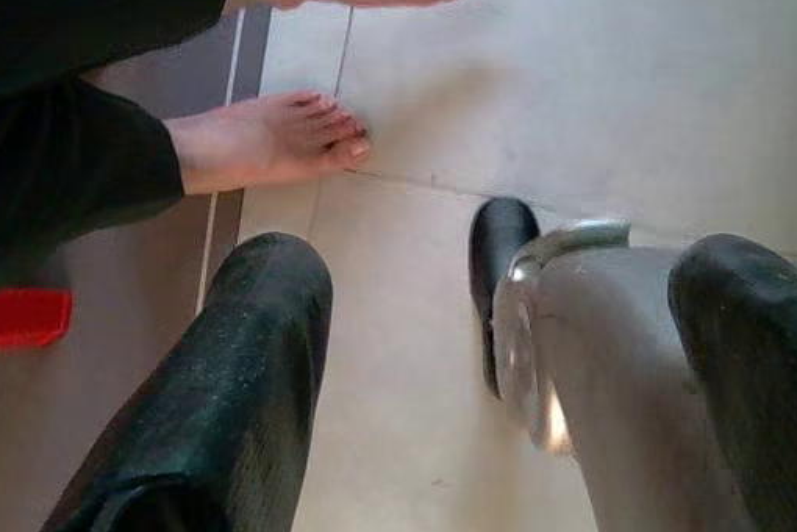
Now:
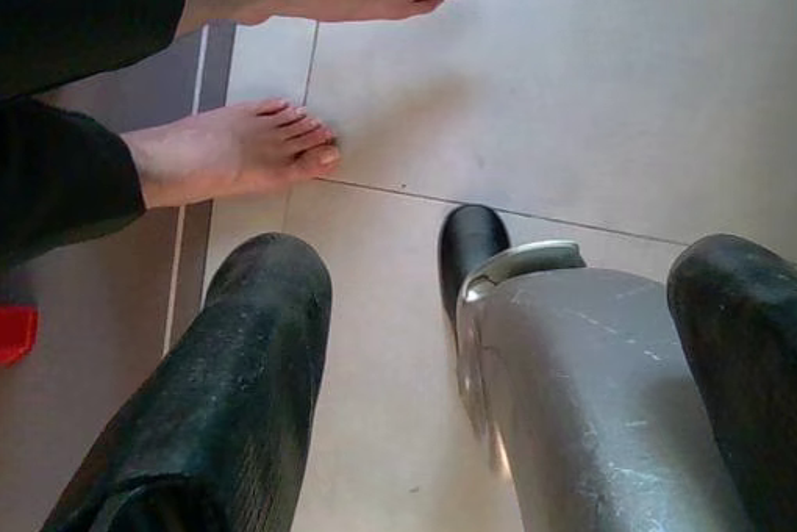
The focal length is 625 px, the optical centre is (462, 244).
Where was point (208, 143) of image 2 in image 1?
[242, 132]
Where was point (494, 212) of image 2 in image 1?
[525, 205]
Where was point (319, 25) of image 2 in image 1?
[353, 14]
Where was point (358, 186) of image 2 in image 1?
[387, 178]
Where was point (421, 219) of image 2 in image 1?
[450, 212]
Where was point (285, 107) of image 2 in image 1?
[317, 98]
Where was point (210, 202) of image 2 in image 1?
[242, 191]
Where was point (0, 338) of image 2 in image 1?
[36, 321]
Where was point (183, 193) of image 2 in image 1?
[218, 180]
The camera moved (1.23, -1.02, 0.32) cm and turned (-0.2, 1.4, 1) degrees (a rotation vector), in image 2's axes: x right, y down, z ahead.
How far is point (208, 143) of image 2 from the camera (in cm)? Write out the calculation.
Match in image 1: (242, 132)
Lens distortion: small
With the camera's turn undone = (242, 132) rotated by (0.2, -1.4, -1) degrees = (223, 133)
Shift in x = 223 - 208 = 15 px
Pixels from centre = 223 - 462 = -239 px
Depth = (focal length × move right - pixels from centre × move ahead) / shift = (625 × 1.23 - (-239) × 0.32) / 15 = (768.75 - (-76.48)) / 15 = 845.23 / 15 = 56.3 cm
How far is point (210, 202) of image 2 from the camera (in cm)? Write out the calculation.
Match in image 1: (242, 191)
Lens distortion: small
With the camera's turn undone = (242, 191) rotated by (0.2, -1.4, -1) degrees = (224, 192)
Shift in x = 224 - 210 = 14 px
Pixels from centre = 224 - 462 = -238 px
Depth = (focal length × move right - pixels from centre × move ahead) / shift = (625 × 1.23 - (-238) × 0.32) / 14 = (768.75 - (-76.16)) / 14 = 844.91 / 14 = 60.4 cm
